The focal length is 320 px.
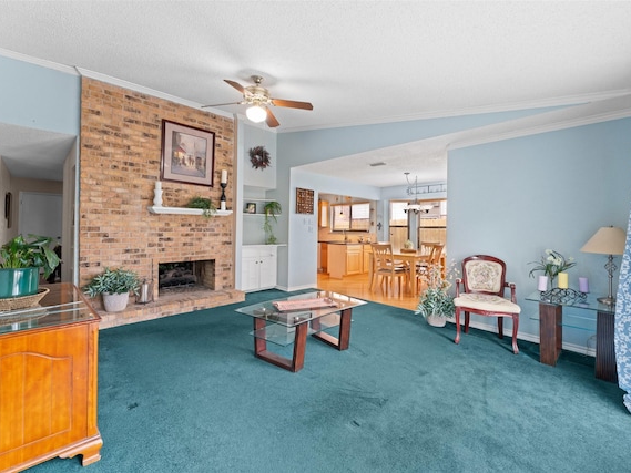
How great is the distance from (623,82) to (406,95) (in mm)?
1743

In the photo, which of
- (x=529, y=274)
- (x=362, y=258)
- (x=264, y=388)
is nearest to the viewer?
(x=264, y=388)

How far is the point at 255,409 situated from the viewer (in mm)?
2061

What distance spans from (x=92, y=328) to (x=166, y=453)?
749mm

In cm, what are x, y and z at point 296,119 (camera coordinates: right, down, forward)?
(-27, -172, 467)

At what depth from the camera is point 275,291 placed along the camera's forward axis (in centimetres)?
571

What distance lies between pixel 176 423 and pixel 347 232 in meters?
7.54

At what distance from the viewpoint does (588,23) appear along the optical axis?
1942 mm

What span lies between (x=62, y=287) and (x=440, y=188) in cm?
707

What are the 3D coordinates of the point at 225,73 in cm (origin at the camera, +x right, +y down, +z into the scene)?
(-89, -162, 318)

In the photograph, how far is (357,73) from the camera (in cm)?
295

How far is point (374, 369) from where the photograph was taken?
2661 millimetres

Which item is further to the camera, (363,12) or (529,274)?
(529,274)

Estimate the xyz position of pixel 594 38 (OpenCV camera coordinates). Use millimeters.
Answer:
(1840, -1306, 2062)

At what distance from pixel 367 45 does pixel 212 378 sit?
9.31 feet

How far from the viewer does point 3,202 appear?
5555mm

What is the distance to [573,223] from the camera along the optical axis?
315 centimetres

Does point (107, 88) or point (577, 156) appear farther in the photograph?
point (107, 88)

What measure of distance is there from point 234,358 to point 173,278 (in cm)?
262

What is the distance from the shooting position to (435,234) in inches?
306

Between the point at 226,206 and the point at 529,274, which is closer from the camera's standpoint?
the point at 529,274

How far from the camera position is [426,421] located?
194cm

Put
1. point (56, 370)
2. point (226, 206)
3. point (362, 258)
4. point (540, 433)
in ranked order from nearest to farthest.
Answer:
1. point (56, 370)
2. point (540, 433)
3. point (226, 206)
4. point (362, 258)
